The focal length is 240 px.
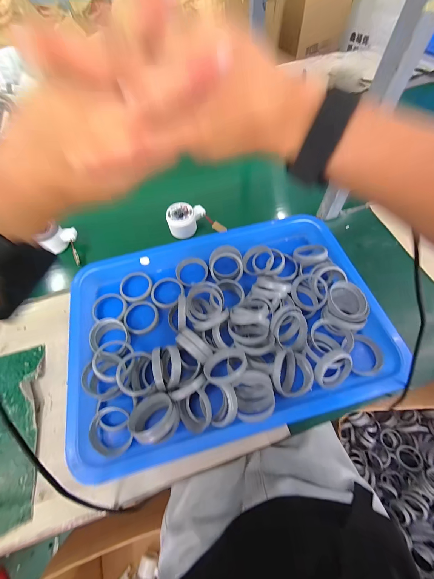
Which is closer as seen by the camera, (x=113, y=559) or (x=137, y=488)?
(x=137, y=488)

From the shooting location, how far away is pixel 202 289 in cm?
38.2

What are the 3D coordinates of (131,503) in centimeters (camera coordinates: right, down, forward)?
(-10.8, 26.9, 29.7)

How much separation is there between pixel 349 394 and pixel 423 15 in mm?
429

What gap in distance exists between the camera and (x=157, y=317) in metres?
0.402

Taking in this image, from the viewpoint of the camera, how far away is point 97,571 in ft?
2.384

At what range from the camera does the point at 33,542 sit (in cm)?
28.0

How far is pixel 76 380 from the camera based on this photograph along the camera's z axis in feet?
1.083

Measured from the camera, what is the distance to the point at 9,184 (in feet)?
0.483

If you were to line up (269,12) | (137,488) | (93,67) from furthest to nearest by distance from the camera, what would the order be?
(269,12)
(137,488)
(93,67)

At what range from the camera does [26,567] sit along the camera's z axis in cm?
79.3

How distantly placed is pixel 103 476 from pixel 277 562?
26.9 cm

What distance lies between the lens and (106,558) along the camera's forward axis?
30.24 inches

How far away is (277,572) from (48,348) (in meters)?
0.464

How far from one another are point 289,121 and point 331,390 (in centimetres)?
32.4

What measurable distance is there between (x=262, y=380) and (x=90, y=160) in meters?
0.298

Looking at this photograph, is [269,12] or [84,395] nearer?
[84,395]

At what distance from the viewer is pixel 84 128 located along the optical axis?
5.18 inches

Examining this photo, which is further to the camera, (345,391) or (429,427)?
(429,427)

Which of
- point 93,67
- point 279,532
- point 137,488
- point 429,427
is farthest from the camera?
point 429,427

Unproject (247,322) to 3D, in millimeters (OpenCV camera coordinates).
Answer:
(44, 48, 349)

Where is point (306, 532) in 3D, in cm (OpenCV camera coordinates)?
(12.8, 34.7, 33.8)

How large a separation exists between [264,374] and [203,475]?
9.78 inches
